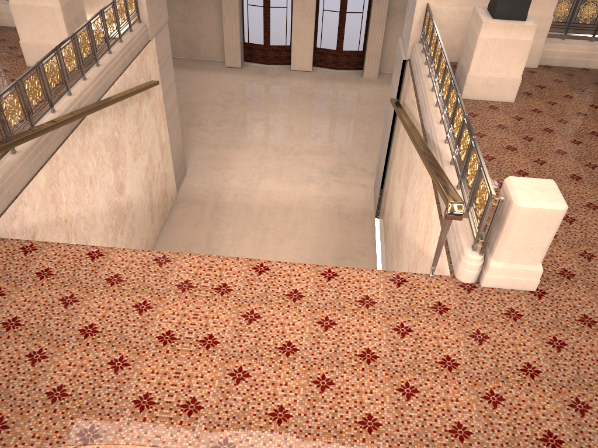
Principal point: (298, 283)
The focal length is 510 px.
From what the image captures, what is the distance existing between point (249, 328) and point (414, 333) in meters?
1.22

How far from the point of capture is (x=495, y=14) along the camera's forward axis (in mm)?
6291

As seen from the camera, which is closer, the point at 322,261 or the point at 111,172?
the point at 111,172

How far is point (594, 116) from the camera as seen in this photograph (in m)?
6.65

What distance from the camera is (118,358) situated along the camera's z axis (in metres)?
3.53

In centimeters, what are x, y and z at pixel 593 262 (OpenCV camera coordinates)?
(257, -18, 449)

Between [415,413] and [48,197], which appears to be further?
[48,197]

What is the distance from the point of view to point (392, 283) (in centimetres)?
420

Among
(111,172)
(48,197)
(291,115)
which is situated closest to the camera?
(48,197)

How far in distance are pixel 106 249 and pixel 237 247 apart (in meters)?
4.79

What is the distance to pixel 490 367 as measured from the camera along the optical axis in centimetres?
361

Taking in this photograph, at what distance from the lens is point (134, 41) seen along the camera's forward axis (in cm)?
741

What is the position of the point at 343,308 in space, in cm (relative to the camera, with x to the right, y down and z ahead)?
(34, 20, 397)

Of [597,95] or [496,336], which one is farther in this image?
[597,95]

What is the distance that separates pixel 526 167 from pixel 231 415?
433 centimetres

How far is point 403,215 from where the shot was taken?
22.9ft

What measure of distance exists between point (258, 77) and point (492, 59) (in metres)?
9.29

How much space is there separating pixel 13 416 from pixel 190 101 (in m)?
11.5

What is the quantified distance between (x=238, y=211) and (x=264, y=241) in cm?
103

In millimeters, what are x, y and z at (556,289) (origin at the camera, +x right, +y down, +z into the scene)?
(2114, 50, 4228)

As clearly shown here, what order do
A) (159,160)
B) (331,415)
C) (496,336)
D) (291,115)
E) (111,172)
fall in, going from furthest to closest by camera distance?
(291,115)
(159,160)
(111,172)
(496,336)
(331,415)

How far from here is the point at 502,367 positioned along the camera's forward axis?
3612 millimetres

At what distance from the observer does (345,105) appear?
44.1 ft
